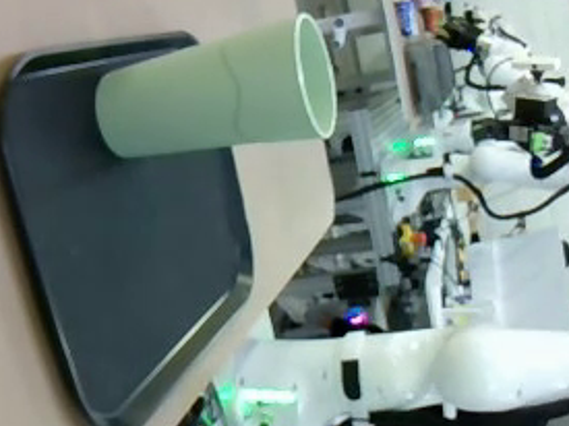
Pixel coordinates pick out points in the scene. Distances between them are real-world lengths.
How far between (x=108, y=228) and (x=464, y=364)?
551mm

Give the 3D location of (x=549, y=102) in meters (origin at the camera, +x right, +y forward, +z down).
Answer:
(0.432, 1.176, -0.185)

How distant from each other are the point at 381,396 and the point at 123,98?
2.033 ft

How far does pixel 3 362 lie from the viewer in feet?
1.325

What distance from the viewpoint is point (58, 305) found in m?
0.458

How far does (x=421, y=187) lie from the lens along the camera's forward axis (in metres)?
2.449

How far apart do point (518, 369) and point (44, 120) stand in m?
0.665

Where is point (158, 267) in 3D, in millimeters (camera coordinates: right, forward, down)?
(-100, 591, 43)

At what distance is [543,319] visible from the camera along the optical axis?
2408 mm

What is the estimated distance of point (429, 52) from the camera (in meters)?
2.417

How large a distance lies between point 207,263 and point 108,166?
0.172 meters

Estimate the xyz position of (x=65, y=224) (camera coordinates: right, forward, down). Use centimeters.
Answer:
(-14.3, 47.8, 0.6)

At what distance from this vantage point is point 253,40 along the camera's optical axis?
1.603 feet

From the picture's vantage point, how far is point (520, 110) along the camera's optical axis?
3.928ft

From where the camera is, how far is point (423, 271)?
2516mm

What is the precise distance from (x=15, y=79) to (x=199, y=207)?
10.70 inches

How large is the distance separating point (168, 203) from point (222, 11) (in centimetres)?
29.0

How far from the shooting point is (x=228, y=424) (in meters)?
0.979
